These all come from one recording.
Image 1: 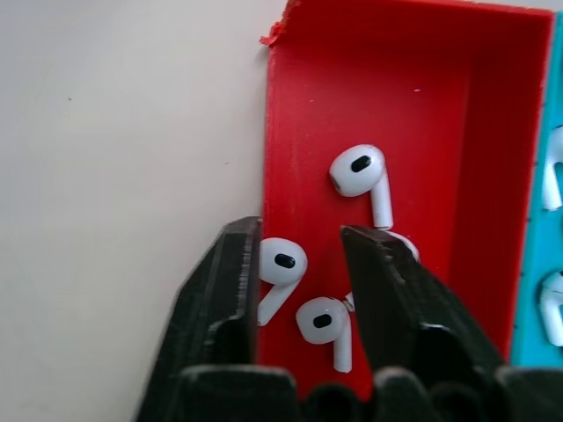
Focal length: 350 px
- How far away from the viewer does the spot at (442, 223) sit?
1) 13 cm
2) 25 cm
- 1)
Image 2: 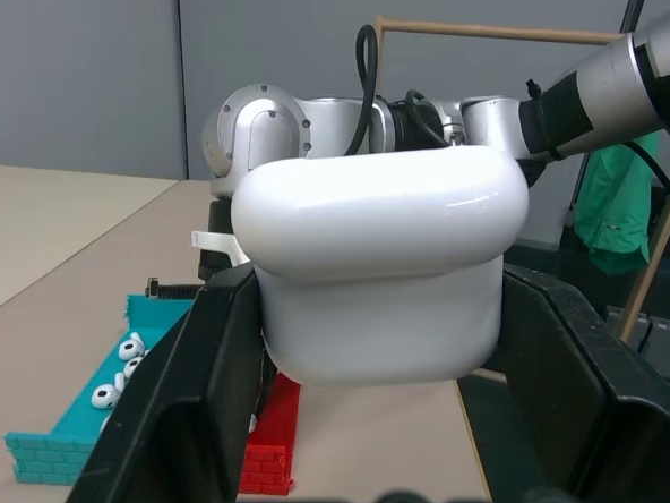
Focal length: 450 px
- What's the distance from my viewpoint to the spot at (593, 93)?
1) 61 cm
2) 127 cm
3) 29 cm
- 3)
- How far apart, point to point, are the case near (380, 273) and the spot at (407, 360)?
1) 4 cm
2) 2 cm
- 2)
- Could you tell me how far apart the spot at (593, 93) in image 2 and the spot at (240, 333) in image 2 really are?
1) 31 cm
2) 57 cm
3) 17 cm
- 1)
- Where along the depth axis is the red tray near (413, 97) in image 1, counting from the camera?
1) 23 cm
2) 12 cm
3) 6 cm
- 2)
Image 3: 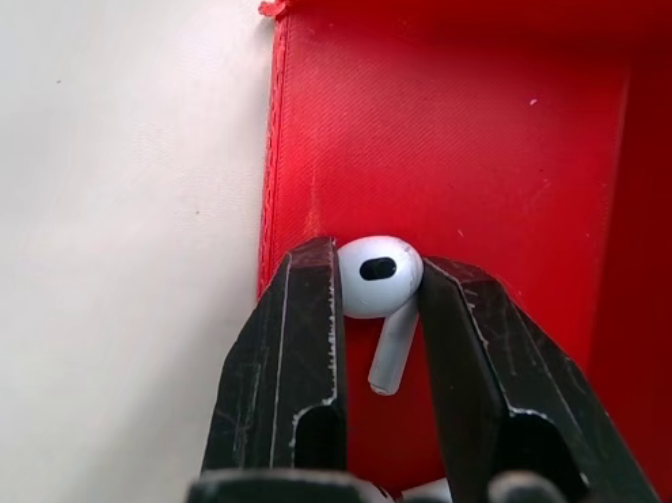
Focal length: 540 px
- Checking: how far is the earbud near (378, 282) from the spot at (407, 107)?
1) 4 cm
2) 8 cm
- 1)
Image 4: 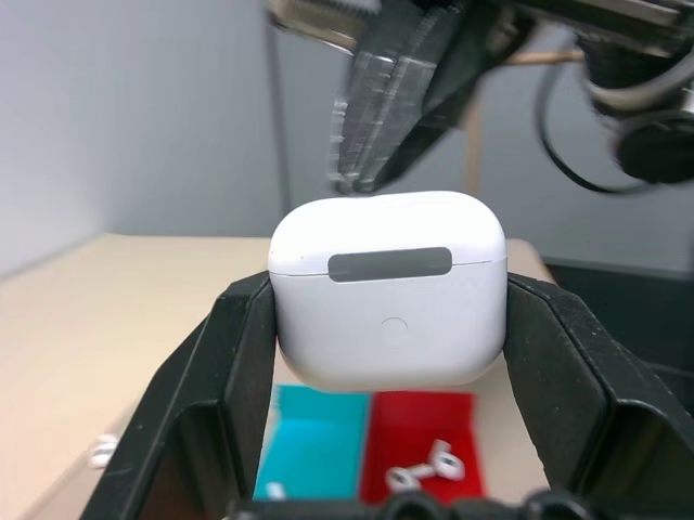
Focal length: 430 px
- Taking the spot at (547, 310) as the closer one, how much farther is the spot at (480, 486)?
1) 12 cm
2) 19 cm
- 2)
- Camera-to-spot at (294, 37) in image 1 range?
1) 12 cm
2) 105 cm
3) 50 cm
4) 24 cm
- 1)
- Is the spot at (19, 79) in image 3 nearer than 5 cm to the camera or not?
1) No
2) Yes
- 1)
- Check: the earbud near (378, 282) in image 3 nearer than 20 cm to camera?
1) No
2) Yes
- 2)
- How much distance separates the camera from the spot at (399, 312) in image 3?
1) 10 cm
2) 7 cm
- 1)
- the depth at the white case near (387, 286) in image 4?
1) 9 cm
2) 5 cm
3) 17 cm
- 1)
